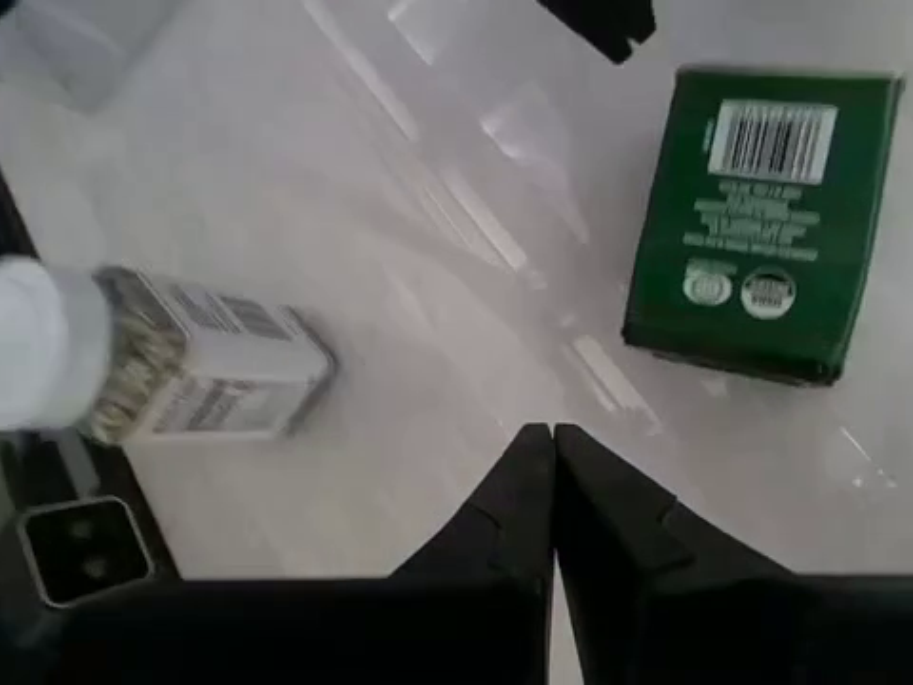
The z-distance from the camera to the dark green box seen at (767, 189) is 0.164 m.
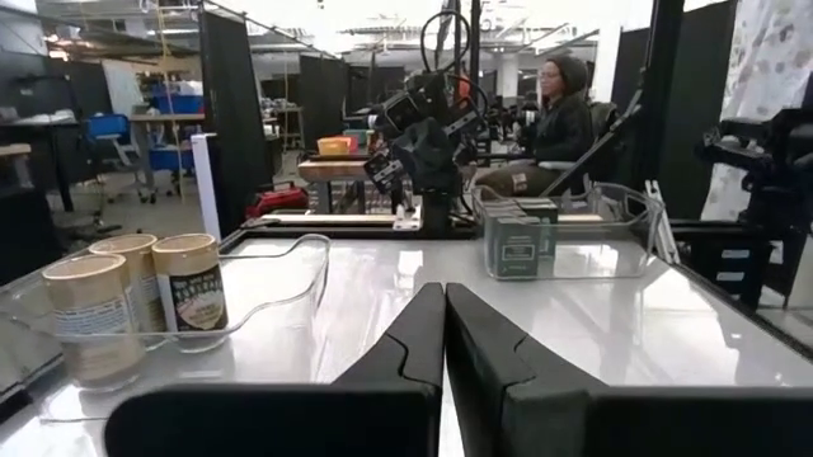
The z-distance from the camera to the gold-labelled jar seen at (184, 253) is 0.394 m.
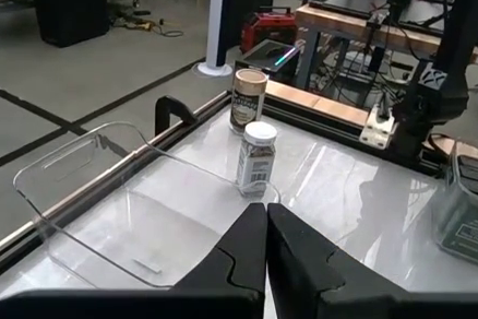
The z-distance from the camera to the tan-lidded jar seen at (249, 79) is 0.636 m.
